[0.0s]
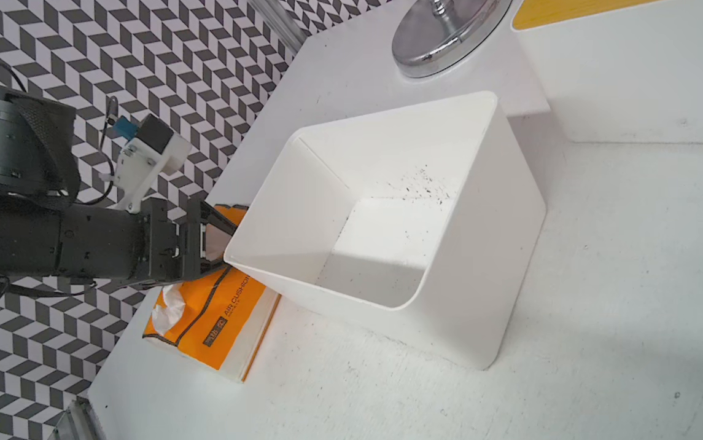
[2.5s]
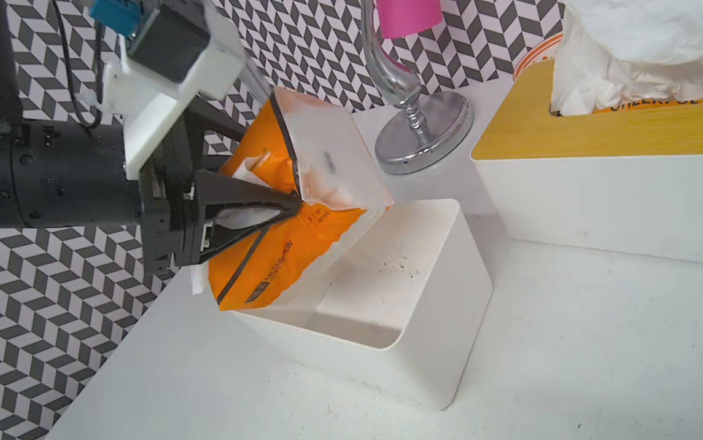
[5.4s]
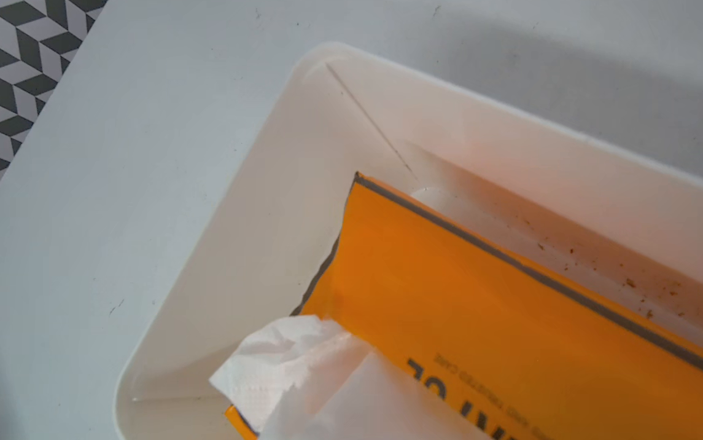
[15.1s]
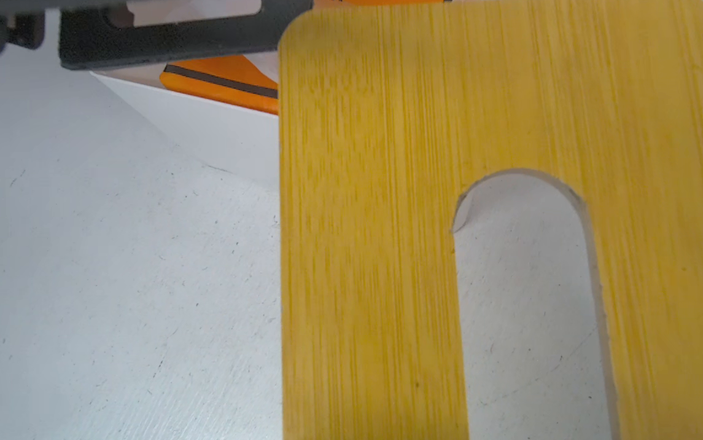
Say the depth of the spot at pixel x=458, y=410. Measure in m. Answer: 0.090 metres
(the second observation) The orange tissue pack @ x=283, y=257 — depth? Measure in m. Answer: 0.309 metres
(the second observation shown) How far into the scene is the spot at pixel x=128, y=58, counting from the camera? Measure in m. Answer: 0.190 metres
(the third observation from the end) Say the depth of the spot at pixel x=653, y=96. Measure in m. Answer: 0.268 metres
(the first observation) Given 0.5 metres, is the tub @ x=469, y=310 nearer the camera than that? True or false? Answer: true
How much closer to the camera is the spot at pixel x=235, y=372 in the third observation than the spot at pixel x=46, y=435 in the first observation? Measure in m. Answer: 0.486 metres
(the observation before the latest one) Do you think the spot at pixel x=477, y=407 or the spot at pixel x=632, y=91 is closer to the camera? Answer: the spot at pixel x=477, y=407
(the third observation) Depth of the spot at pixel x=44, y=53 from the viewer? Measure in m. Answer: 0.435 metres
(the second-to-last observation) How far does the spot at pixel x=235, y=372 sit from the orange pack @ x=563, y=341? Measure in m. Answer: 0.089 metres
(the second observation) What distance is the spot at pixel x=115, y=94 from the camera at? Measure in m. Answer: 0.212 metres
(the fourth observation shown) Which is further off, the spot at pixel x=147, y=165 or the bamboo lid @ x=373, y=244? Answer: the spot at pixel x=147, y=165
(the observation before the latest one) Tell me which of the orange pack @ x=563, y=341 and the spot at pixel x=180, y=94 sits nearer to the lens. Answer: the orange pack @ x=563, y=341
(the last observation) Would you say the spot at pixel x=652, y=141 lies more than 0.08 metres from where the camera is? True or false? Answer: true
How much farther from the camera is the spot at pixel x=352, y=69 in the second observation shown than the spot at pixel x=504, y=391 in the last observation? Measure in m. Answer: 0.512 metres
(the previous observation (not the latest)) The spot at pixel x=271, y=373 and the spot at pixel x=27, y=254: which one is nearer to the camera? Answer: the spot at pixel x=271, y=373
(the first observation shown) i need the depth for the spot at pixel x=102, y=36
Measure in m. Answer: 0.646 metres
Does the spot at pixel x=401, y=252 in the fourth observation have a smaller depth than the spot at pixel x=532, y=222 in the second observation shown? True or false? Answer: true
